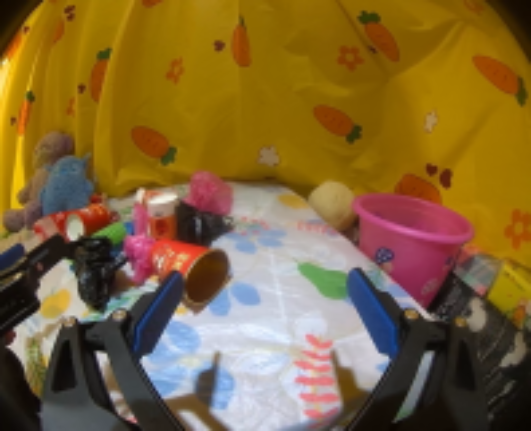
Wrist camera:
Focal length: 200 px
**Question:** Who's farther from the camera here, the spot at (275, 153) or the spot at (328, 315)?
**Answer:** The spot at (275, 153).

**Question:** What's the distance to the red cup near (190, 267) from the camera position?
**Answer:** 186 millimetres.

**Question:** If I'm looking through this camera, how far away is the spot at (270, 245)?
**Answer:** 333 millimetres.

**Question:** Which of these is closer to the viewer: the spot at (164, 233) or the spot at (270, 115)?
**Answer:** The spot at (164, 233).

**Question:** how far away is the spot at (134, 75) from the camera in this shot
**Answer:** 401 millimetres.

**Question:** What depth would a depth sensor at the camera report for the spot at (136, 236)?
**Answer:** 246 millimetres.

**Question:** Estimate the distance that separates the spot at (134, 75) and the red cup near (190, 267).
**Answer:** 595 millimetres.

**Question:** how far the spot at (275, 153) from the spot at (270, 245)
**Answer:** 279 millimetres.

